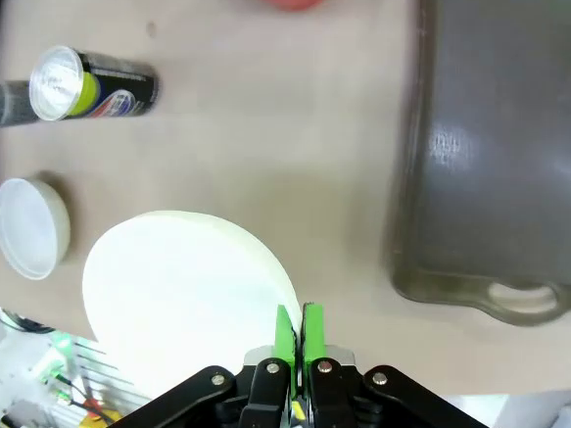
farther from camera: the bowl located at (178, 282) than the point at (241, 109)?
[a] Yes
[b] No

[b] No

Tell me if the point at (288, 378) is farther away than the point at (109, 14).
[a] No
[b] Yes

[a] No

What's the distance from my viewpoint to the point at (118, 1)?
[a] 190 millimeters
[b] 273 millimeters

[b] 273 millimeters

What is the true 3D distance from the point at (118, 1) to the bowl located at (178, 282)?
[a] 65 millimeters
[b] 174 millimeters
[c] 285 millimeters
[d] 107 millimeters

[c] 285 millimeters

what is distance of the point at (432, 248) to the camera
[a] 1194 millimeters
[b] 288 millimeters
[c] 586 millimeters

[b] 288 millimeters

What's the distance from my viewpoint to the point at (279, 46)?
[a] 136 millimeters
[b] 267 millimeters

[b] 267 millimeters

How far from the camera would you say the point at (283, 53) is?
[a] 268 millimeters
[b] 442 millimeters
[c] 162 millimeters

[a] 268 millimeters

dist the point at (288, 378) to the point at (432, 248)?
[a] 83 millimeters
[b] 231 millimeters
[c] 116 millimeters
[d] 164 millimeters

[b] 231 millimeters

